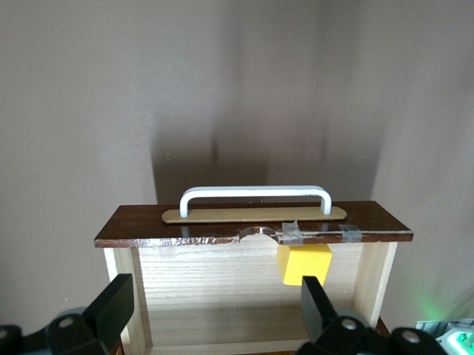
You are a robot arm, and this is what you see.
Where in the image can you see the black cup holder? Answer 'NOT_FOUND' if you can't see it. NOT_FOUND
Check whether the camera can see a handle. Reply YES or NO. YES
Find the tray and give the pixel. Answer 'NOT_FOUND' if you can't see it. (208, 288)
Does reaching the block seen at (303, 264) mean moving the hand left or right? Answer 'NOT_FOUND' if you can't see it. Going by the photo, right.
